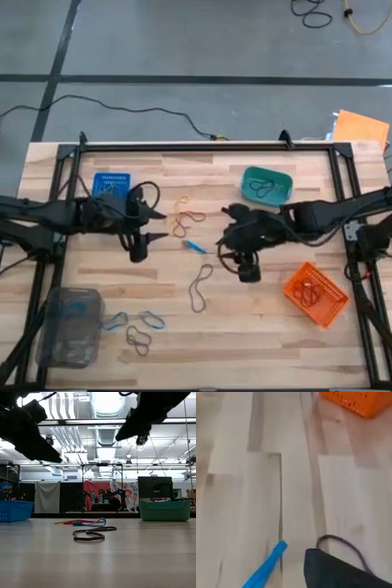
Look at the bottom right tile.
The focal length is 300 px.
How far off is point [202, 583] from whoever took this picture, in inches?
I'd estimate 9.8 in.
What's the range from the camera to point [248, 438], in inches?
Estimated at 15.6 in.
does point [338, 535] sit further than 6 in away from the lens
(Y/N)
Y
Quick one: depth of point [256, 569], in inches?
That's 10.5 in.
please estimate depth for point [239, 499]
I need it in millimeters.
It's 322 mm away.
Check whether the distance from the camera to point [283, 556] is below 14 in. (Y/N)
Y
